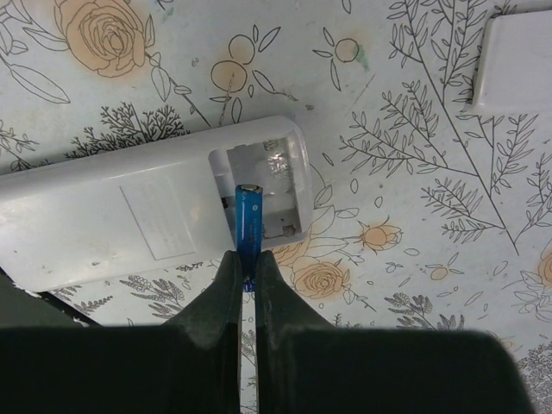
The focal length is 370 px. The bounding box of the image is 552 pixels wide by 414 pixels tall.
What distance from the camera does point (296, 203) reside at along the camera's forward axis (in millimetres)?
160

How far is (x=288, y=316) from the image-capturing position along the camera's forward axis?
0.08 metres

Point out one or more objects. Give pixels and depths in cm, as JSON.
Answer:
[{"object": "blue battery", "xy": [248, 216], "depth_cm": 13.7}, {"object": "white battery cover", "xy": [547, 56], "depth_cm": 13.7}, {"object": "white remote control", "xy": [107, 216], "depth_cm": 13.8}]

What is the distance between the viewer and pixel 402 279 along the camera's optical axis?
0.671 ft

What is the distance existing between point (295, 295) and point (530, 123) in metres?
0.13

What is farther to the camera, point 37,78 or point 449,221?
point 449,221

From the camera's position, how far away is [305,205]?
0.16 metres

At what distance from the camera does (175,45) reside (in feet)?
0.41

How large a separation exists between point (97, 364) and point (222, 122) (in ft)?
0.39

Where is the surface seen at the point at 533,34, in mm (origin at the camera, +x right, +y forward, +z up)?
(87, 132, 59)

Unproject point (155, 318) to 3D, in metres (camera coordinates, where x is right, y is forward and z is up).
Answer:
(-0.067, 0.201, -0.062)

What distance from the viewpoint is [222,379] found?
5.0 centimetres

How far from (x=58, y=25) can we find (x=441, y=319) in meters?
0.24

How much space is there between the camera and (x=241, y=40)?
12.6 cm

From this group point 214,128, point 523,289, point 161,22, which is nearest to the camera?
point 161,22

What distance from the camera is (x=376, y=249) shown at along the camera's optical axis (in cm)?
18.9

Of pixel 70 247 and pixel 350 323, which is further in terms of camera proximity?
pixel 350 323

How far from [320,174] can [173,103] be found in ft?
0.22
